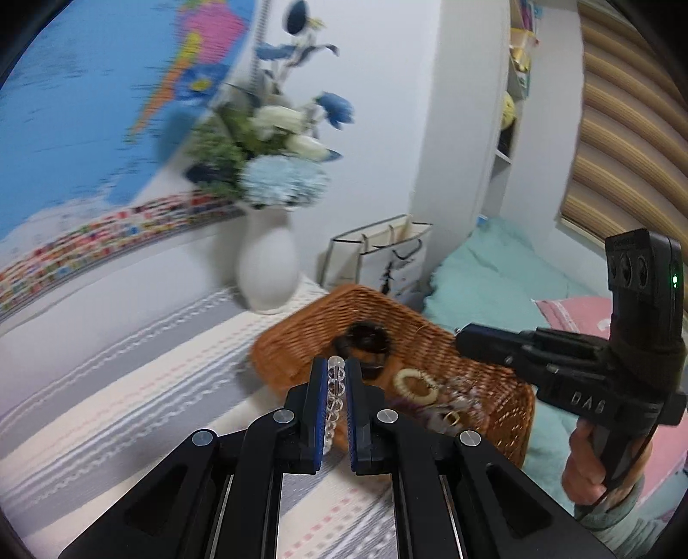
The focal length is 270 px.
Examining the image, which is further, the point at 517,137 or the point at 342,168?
the point at 517,137

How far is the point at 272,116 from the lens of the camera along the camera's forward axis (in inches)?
9.66

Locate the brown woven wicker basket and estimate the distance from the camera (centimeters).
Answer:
(434,340), 31.1 centimeters

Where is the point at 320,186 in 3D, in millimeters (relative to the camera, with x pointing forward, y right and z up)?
(305, -22, 131)

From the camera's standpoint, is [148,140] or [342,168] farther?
[342,168]

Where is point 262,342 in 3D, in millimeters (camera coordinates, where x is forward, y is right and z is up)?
(260, -78, -49)

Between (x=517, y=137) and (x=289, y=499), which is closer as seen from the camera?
(x=289, y=499)

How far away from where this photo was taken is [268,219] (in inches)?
12.28

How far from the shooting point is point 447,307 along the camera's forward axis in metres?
0.396

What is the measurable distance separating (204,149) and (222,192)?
0.067 meters

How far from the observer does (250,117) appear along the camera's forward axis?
264 mm

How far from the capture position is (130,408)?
8.77 inches

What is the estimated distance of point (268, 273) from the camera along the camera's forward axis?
342 millimetres

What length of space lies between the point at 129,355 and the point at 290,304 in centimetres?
26.3

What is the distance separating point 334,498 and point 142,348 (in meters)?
0.305

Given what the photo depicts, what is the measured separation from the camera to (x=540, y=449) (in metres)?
0.276

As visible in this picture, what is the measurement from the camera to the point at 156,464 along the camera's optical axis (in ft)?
0.599

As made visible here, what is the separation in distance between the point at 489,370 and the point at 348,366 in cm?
24.8

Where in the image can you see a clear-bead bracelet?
[336,389]
